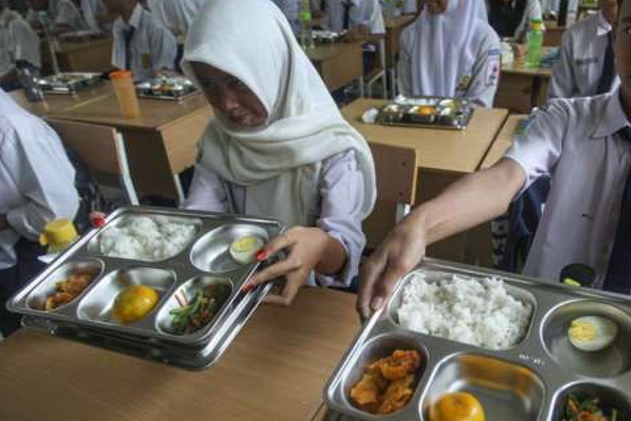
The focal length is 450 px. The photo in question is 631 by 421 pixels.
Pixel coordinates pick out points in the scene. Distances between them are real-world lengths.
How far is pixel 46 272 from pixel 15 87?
4.47 meters

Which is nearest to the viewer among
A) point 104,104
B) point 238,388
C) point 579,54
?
point 238,388

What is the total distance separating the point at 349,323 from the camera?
107cm

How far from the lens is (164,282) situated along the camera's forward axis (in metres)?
1.07

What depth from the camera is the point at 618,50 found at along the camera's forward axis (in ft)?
3.52

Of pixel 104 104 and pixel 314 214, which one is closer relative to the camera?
pixel 314 214

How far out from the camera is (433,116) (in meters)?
2.39

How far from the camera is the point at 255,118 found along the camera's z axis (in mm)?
1422

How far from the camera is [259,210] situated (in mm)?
1592

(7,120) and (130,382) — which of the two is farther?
(7,120)

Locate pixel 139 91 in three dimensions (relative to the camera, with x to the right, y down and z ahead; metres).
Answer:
(-1.23, -0.83, 3.18)

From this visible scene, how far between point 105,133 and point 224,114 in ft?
2.66

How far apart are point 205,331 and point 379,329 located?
0.33 meters

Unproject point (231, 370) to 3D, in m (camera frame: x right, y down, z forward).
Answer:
(-0.19, 0.35, 0.98)

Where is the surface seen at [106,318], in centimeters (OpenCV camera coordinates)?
(-47, 24, 101)

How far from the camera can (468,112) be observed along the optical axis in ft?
7.97

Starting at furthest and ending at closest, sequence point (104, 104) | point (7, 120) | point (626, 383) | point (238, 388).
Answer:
1. point (104, 104)
2. point (7, 120)
3. point (238, 388)
4. point (626, 383)

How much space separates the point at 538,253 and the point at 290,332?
2.78ft

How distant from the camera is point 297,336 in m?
1.05

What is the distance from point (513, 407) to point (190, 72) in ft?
3.93

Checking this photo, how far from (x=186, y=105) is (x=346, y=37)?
232 centimetres

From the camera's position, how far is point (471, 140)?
2180 millimetres

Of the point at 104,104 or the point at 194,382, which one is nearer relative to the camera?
the point at 194,382
